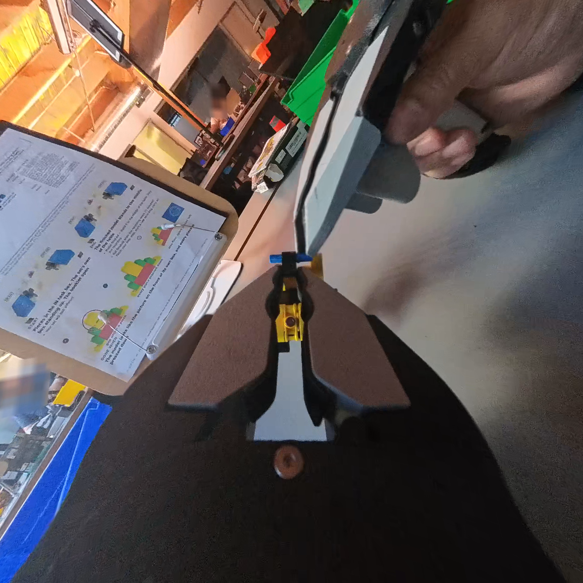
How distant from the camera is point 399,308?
17.7 cm

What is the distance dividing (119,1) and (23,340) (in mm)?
6362

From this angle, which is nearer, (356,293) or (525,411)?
(525,411)

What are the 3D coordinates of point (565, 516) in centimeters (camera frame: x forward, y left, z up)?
(8.7, -9.8, -8.0)

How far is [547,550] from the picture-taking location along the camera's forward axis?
0.087 meters

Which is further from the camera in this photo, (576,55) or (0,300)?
(0,300)

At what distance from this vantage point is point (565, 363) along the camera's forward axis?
0.345 ft

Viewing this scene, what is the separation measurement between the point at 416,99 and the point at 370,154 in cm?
3.4

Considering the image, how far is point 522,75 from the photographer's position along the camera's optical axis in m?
0.125

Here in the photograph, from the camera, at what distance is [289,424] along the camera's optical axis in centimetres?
19.8

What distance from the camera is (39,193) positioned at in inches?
15.14

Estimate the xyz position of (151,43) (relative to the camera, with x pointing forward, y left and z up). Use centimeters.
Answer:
(456.1, 260.7, 462.9)

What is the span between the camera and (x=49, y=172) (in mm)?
398

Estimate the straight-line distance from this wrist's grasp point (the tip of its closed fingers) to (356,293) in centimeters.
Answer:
8.7

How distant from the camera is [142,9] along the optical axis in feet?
13.213

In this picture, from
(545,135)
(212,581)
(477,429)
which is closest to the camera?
(212,581)

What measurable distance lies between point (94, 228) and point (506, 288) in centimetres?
49.4

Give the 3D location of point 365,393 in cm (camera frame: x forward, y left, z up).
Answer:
(6.7, -2.0, -2.8)

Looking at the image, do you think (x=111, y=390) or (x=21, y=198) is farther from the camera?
(x=21, y=198)

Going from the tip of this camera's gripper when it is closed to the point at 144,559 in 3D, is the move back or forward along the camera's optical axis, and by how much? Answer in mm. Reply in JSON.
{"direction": "back", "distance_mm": 114}

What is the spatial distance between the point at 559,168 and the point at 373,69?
5.23 inches

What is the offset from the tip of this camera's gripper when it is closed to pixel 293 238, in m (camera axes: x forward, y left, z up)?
(0.212, -0.003, 0.063)

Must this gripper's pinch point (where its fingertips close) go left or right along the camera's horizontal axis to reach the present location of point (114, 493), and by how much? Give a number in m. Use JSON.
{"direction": "left", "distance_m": 0.033}

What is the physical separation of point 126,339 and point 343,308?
1.176 ft

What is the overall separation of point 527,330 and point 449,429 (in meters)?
0.099

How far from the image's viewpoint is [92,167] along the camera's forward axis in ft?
1.315

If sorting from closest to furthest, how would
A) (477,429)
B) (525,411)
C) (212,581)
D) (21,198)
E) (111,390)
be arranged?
(212,581), (477,429), (525,411), (111,390), (21,198)
